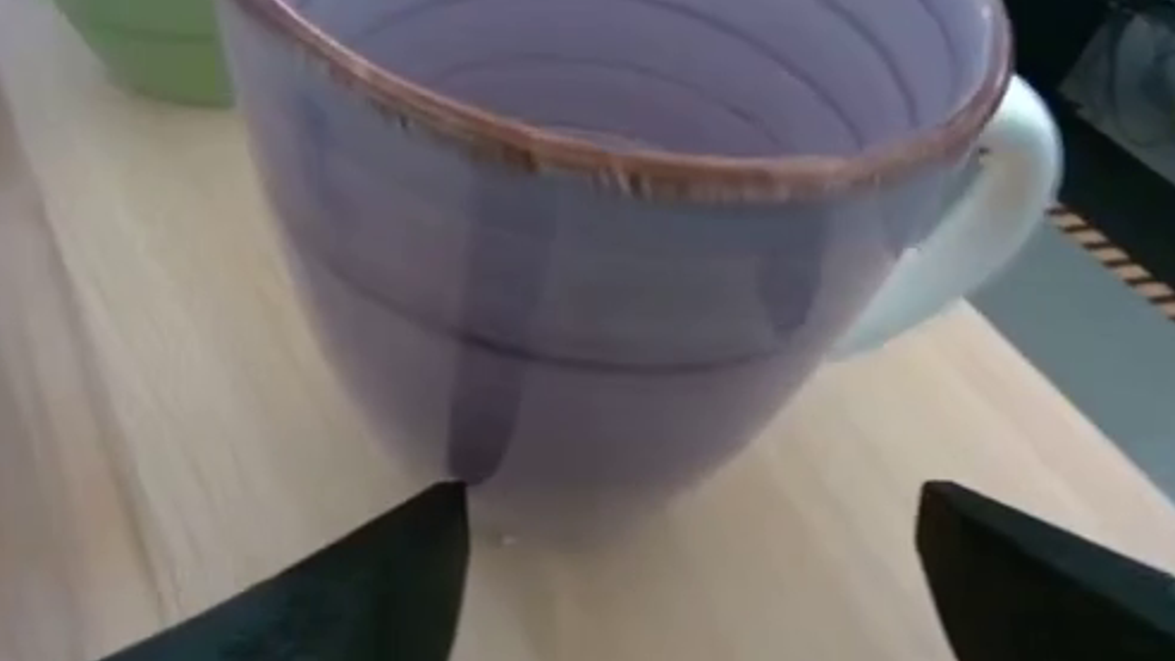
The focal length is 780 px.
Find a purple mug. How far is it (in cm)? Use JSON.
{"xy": [638, 239], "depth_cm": 6.7}
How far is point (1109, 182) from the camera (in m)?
2.09
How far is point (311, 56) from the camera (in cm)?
6.4
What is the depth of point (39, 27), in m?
0.21
